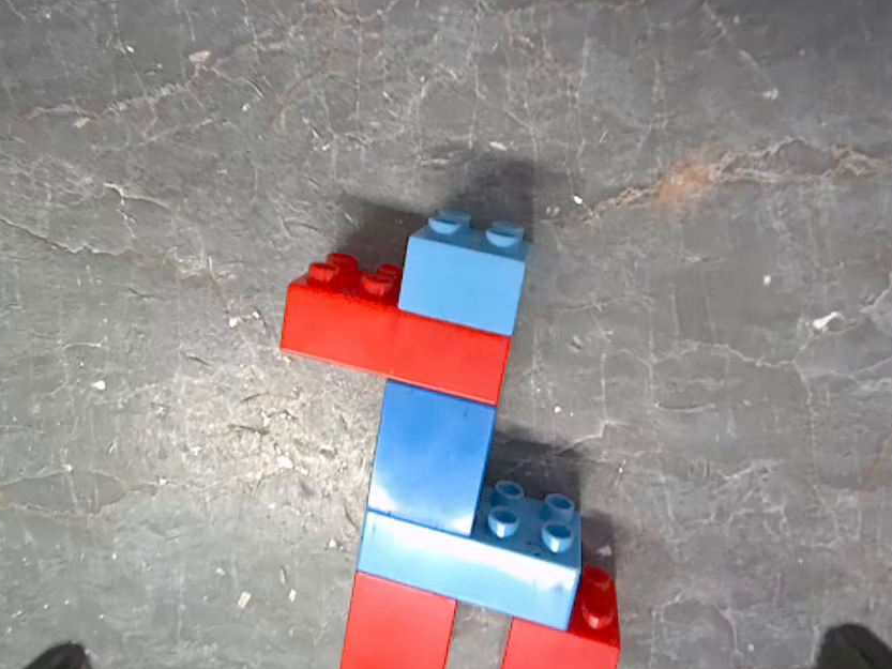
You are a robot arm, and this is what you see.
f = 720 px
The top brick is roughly 3 centimetres across.
